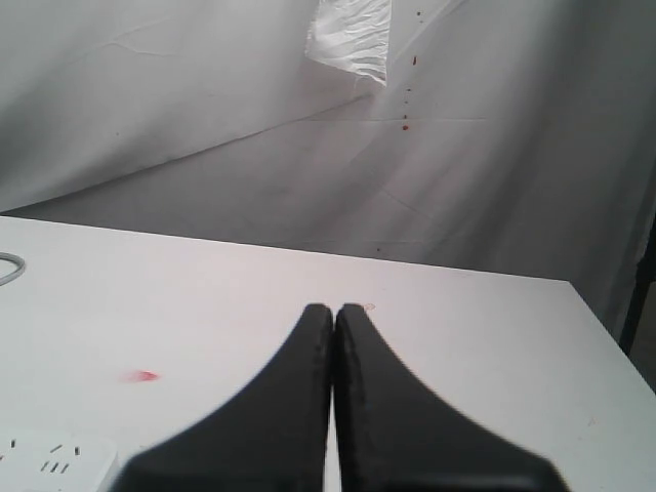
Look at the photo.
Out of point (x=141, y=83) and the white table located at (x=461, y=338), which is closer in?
Closer: the white table located at (x=461, y=338)
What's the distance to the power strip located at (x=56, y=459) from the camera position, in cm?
Close to 32.4cm.
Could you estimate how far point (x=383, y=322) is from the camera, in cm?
57.5cm.
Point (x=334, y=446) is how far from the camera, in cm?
About 40.3cm from the camera.
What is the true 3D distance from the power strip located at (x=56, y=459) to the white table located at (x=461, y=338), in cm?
Looks like 39.9cm.
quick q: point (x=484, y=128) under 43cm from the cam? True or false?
false
